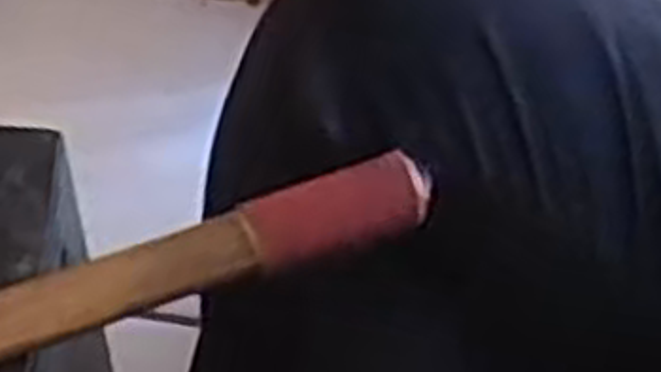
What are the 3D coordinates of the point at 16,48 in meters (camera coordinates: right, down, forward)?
(-0.151, -0.066, 0.658)

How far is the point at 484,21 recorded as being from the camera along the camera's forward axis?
1.451 feet

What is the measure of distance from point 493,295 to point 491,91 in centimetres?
6.3

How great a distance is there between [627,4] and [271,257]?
15.8cm

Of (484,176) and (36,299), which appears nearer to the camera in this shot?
(36,299)

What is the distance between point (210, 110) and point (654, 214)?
280mm

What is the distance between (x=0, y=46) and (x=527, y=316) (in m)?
0.333

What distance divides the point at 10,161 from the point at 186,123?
0.242 meters

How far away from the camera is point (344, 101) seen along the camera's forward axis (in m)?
0.430

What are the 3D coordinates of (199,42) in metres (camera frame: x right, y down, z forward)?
(-0.064, -0.070, 0.670)

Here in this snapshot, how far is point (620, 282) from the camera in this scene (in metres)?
0.424

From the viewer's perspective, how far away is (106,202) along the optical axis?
2.051ft

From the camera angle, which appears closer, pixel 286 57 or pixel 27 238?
pixel 27 238

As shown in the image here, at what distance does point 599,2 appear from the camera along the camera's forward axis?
0.454 m

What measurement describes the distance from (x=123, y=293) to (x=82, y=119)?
27.4 cm

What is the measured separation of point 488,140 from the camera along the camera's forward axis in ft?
1.388

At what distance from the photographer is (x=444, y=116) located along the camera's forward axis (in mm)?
426

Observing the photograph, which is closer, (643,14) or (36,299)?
(36,299)

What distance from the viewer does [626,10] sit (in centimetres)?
45.7

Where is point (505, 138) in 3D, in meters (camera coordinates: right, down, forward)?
(0.053, -0.014, 0.423)

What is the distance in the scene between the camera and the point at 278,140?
428mm
